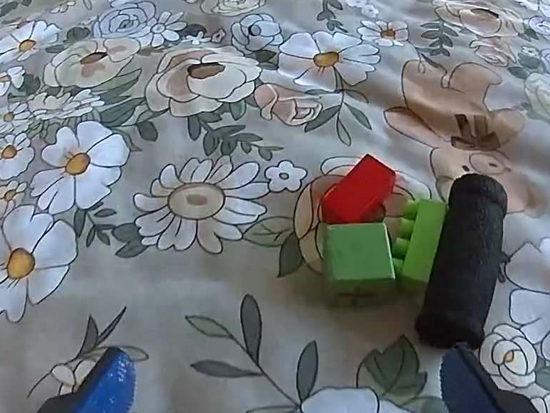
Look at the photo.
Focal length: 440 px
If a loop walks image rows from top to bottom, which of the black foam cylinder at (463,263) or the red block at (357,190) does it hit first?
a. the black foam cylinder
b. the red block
b
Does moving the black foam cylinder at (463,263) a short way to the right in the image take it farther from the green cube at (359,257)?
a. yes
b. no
a
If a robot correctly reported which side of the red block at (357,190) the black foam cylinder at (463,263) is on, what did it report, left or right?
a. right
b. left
a
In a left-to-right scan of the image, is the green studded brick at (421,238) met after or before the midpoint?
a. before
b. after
b
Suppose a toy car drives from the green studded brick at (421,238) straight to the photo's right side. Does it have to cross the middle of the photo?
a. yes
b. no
b
